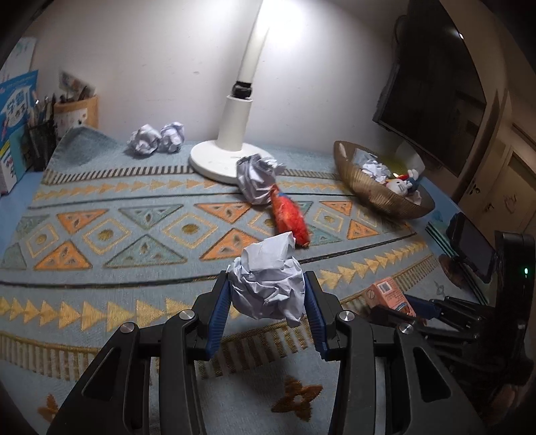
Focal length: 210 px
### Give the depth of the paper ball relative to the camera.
Estimated at 3.9in.

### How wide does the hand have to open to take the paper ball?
My estimate is 1.5in.

